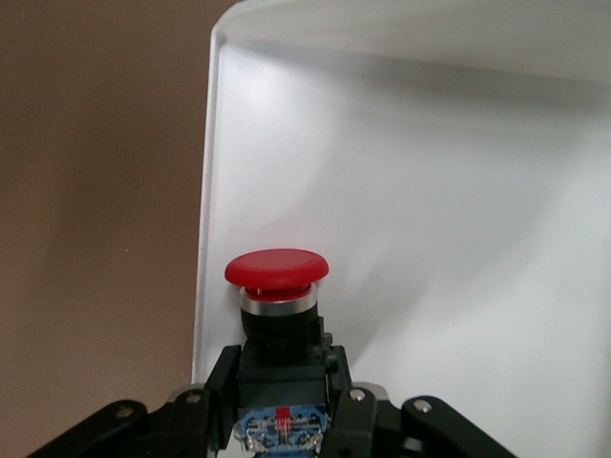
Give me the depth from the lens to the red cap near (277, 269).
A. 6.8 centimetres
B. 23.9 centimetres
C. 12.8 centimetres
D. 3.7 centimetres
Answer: C
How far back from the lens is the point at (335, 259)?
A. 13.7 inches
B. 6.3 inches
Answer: B
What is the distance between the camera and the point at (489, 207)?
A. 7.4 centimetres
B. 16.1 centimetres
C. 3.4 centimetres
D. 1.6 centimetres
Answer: B
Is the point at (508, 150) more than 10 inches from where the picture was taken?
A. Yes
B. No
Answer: B
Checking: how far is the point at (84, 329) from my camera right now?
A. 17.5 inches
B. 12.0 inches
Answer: B
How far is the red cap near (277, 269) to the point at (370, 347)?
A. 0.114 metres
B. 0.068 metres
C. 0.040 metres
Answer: B
